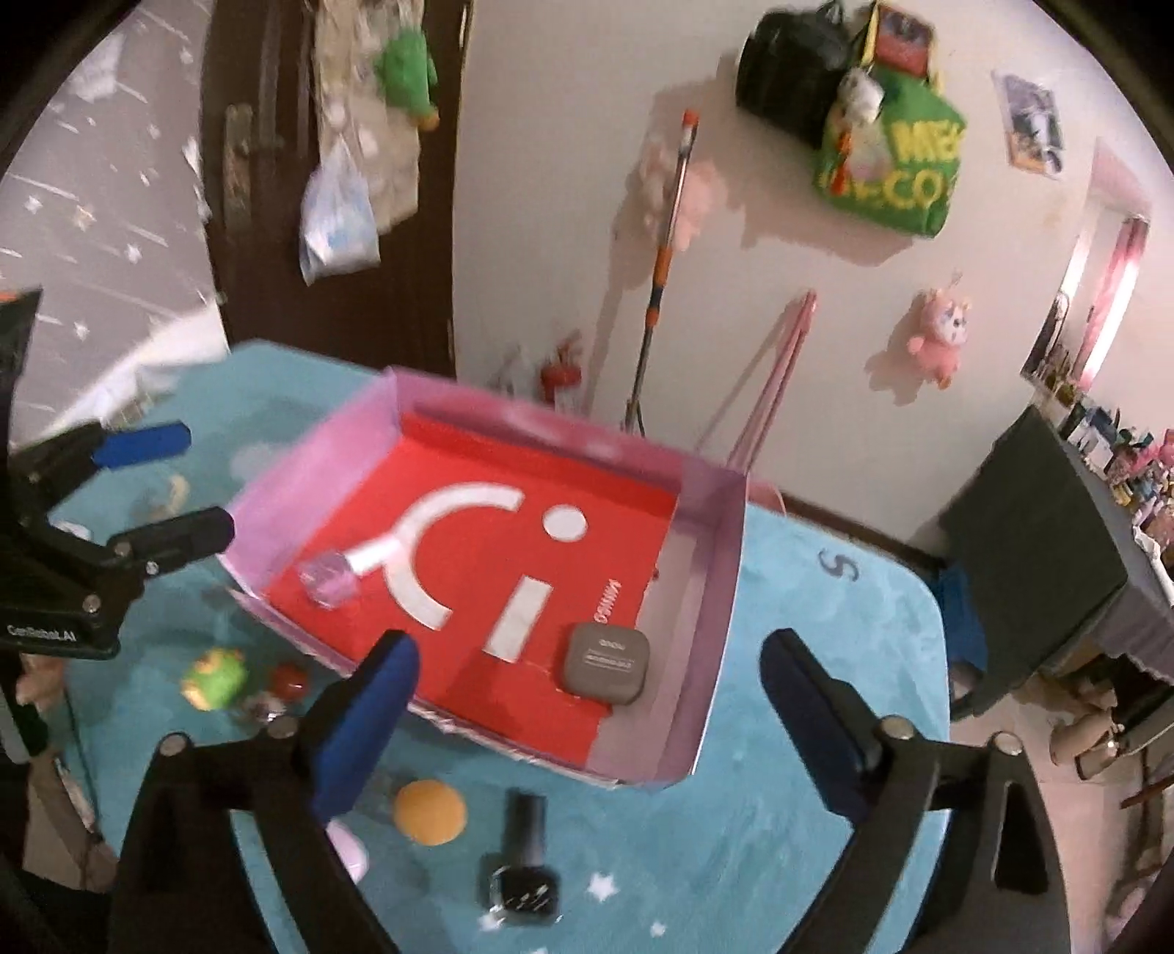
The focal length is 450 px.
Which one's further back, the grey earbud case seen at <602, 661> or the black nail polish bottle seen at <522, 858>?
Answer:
The grey earbud case, by depth.
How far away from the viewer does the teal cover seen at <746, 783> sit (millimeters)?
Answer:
226 millimeters.
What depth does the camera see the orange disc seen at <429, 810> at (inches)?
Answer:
Looks like 7.3 inches.
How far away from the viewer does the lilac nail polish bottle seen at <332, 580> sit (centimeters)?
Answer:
About 26.3 centimeters from the camera.
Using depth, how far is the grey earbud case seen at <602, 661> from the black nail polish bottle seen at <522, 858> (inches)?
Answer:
approx 4.9 inches
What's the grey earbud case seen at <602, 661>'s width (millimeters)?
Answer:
roughly 50 millimeters
